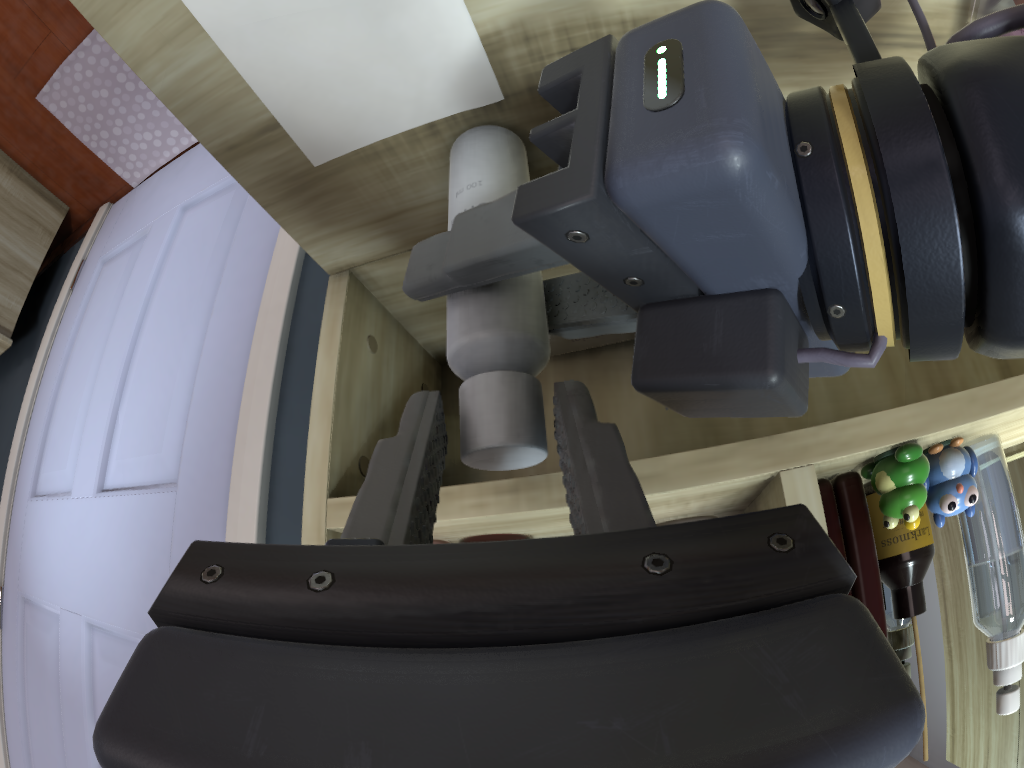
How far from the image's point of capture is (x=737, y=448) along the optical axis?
0.18 m

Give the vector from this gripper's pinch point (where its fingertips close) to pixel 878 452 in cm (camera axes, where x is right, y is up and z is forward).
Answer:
(15.6, -1.9, 0.4)

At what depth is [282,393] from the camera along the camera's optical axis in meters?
0.49

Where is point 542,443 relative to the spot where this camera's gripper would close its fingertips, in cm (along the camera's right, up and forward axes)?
(1.3, -0.8, -1.6)

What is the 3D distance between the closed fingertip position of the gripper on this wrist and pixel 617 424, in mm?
194

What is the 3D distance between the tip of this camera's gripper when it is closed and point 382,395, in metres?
0.16

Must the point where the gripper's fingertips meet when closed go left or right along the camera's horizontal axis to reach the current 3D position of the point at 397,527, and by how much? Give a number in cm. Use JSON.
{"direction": "left", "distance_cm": 2.0}

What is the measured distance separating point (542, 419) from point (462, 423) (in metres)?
0.02

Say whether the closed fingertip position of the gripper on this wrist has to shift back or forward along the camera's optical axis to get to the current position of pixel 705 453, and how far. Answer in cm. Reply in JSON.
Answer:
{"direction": "forward", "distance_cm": 2.0}

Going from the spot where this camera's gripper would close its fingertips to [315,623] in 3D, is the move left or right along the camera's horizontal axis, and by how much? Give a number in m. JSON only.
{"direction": "left", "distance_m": 0.023}

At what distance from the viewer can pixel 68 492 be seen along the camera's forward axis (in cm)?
59.7

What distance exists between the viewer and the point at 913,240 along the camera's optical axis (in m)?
0.06

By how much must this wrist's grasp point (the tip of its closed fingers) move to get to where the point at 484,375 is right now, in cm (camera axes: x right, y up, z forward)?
(-0.4, 1.2, -1.2)

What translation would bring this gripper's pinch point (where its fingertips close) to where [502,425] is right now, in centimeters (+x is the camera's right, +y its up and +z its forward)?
(0.1, -0.2, -2.0)

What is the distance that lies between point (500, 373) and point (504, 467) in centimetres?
3.2

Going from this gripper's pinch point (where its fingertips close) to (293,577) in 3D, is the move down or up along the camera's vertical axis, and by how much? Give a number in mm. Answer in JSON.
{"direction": "down", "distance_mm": 21}

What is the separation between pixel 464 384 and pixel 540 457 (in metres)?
0.03

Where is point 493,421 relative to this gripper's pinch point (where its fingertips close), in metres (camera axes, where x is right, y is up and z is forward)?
(-0.001, -0.001, -0.019)

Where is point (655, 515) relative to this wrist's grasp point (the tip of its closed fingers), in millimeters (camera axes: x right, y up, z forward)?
(74, -55, 69)

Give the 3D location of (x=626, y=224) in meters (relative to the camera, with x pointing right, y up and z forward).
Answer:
(0.020, 0.028, 0.084)
